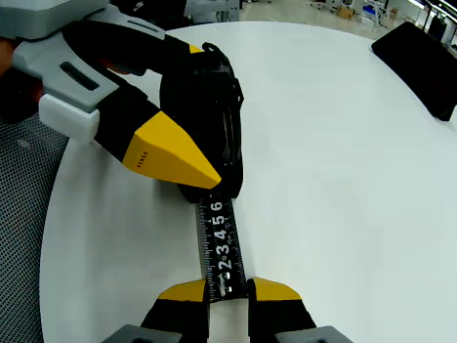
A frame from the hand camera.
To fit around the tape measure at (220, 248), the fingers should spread 0.023 m.
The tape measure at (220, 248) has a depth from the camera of 0.115 m.
